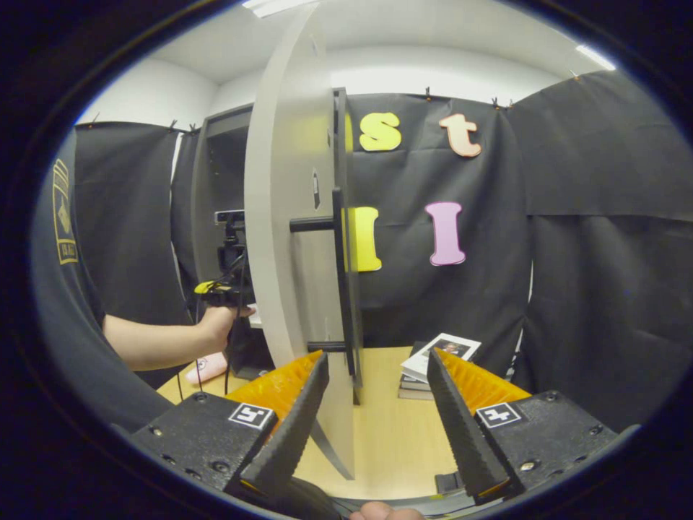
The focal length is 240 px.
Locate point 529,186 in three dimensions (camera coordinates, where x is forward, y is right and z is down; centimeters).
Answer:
(71.7, 76.8, -37.1)

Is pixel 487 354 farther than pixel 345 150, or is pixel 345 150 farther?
pixel 487 354

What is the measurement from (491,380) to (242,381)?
2.494 feet

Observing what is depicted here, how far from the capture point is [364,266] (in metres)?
0.907

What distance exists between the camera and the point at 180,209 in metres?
0.848

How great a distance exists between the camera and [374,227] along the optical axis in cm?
89.6

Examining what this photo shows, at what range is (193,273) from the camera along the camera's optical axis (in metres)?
0.911

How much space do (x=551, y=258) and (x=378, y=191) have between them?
2.554 feet

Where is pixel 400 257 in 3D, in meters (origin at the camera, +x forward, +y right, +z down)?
(0.881, 0.208, -0.012)

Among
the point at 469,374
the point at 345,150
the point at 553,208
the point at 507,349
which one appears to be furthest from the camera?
the point at 507,349

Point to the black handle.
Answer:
(341, 282)

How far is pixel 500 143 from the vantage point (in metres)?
0.737

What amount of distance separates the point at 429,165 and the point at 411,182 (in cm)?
11.4

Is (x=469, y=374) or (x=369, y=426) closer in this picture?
(x=469, y=374)

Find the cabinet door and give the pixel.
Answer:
(285, 238)

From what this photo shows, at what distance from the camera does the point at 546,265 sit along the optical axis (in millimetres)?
683

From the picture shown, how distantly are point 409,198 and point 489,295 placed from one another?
0.565 m

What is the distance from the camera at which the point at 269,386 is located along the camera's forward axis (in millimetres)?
96

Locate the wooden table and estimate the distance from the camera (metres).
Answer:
[386, 433], 0.380 metres

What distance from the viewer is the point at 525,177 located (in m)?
0.727
